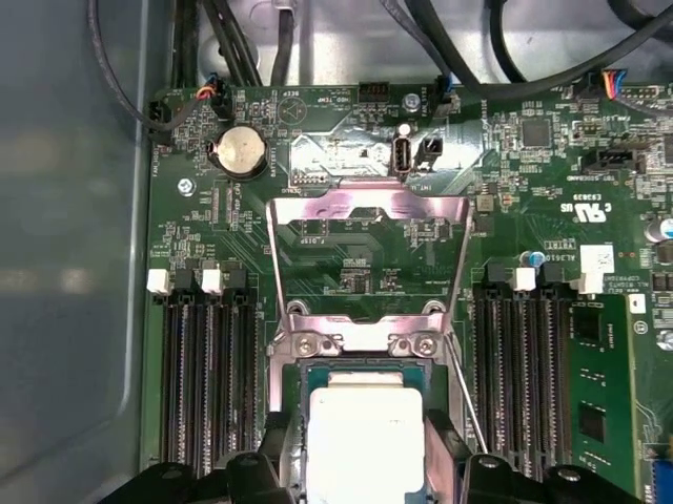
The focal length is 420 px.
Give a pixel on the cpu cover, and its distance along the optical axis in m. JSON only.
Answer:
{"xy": [368, 203], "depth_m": 0.170}

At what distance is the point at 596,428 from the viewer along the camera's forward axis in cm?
14.2

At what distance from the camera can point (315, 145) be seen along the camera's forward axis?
175 mm

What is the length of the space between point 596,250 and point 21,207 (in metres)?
0.199

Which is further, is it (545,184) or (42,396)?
(545,184)

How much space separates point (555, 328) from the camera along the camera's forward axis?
160mm

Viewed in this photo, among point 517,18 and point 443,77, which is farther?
point 517,18

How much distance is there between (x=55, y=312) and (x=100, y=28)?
0.099 meters

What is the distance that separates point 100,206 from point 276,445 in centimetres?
10.1

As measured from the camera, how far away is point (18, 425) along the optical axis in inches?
4.27

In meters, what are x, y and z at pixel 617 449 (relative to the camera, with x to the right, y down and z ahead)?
(0.093, 0.063, 0.135)

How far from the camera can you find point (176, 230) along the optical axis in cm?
17.4

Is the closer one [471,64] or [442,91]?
[442,91]

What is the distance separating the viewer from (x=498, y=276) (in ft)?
0.492

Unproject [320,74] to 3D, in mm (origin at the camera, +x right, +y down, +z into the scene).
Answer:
(-7, -85, 194)

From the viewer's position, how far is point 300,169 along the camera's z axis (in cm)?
17.5

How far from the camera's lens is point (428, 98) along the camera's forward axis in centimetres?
17.6

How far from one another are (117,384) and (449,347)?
0.419ft
